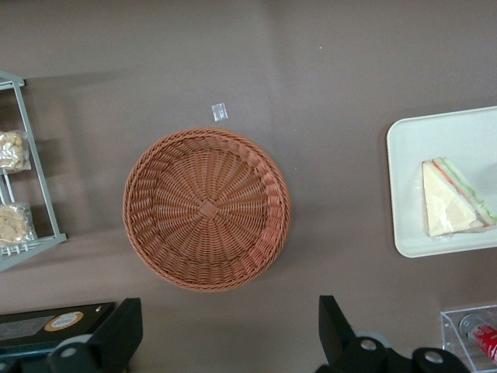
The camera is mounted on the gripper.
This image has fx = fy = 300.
Input: In this wrist-cam shot, is the round reddish-brown wicker basket at column 206, row 209 right of the fingers? Reply YES or NO.
Output: NO.
Input: Distance the end effector must still advance to draw level with the round reddish-brown wicker basket at column 206, row 209? Measure in centimetres. Use a full sentence.
Output: The forward distance from the fingertips along the gripper's pointing direction to the round reddish-brown wicker basket at column 206, row 209 is 40.2 centimeters.
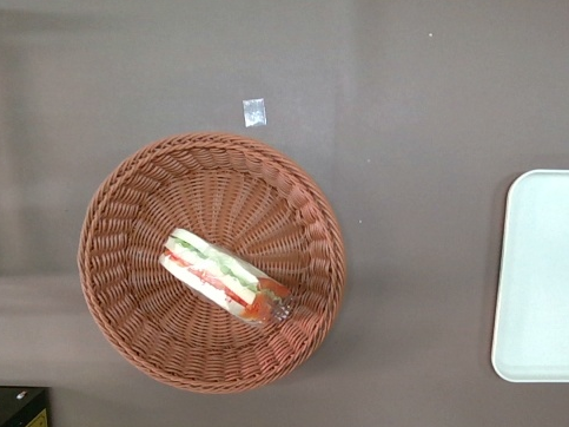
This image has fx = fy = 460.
Input: In this wrist-cam shot, is the sandwich right of the fingers? Reply YES or NO.
Output: NO.
Input: Distance the end effector must still advance to draw level with the sandwich? Measure in centimetres. Use a full sentence.
Output: The forward distance from the fingertips along the gripper's pointing direction to the sandwich is 29.3 centimeters.
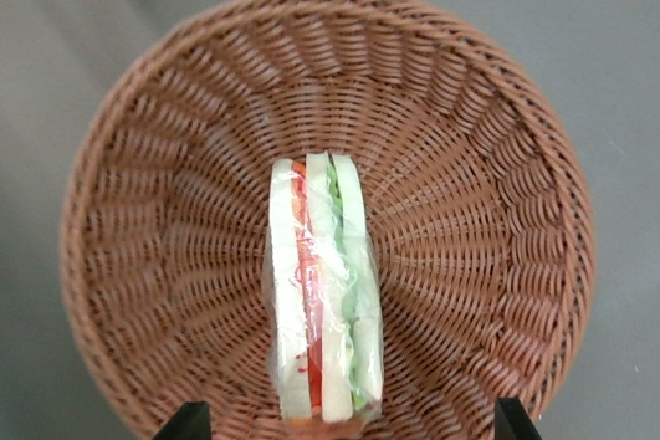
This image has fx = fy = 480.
Input: In this wrist-cam shot, is the basket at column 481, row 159 right of the fingers? Reply YES or NO.
Output: YES.
Input: Distance the end effector must still advance to draw level with the sandwich? Measure in centimetres. Use a full sentence.
Output: The forward distance from the fingertips along the gripper's pointing direction to the sandwich is 4.8 centimeters.
